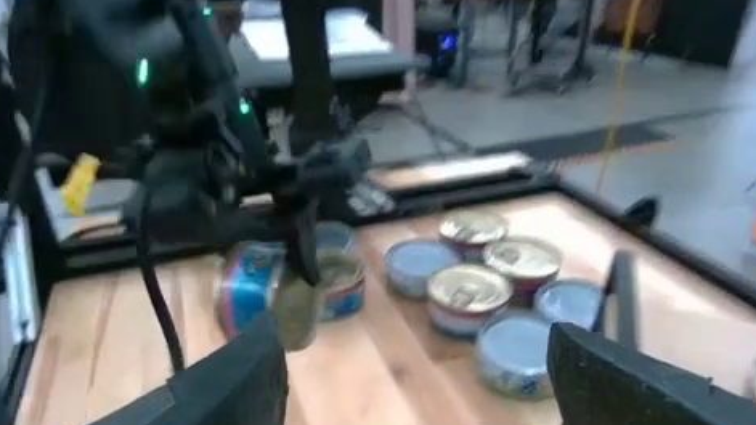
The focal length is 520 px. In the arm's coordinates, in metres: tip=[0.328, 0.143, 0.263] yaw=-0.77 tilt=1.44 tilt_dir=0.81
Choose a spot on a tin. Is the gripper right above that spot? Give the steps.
Tin: at (469, 289)
Spot straight below the gripper: below the picture
Error right in the picture: about 0.071 m
Error up in the picture: about 0.357 m
Picture right, in the arm's axes = (cos(yaw), sin(yaw)) = (cos(-0.77), sin(-0.77)) = (0.718, -0.696)
Picture up, in the arm's axes = (-sin(yaw), cos(yaw)) = (0.696, 0.718)
Move = error right * picture right + error up * picture up = 0.071 * (0.718, -0.696) + 0.357 * (0.696, 0.718) = (0.299, 0.207) m
New position = tip + move = (0.328, 0.143) + (0.299, 0.207) = (0.627, 0.350) m
Length of the move = sqrt(0.299^2 + 0.207^2) = 0.364 m
Lined up (within 0.02 m)? 0.364 >= 0.02, so no
